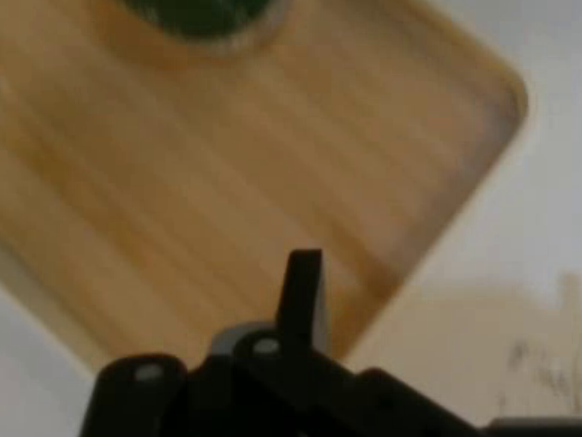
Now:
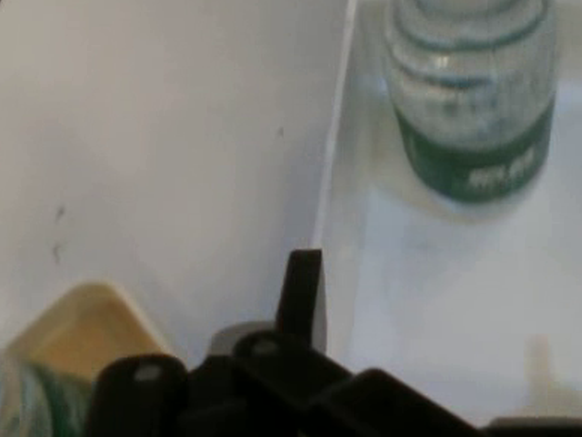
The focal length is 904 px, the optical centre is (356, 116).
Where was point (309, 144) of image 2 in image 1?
out of view
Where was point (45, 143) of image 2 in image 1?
out of view
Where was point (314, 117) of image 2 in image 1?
out of view
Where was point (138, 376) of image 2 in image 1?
on the gripper
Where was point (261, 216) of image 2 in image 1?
out of view
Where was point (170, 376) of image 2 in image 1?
on the gripper
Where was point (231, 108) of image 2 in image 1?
out of view
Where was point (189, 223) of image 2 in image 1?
out of view
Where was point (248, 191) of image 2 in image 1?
out of view
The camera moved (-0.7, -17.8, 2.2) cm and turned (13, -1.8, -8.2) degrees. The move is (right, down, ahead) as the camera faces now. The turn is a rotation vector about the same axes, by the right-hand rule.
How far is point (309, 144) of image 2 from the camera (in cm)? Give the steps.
Match in image 1: out of view, so can't triangulate
Estimated depth ≈ 43.1 cm
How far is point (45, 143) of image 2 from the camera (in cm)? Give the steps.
Match in image 1: out of view, so can't triangulate
Estimated depth ≈ 45.8 cm
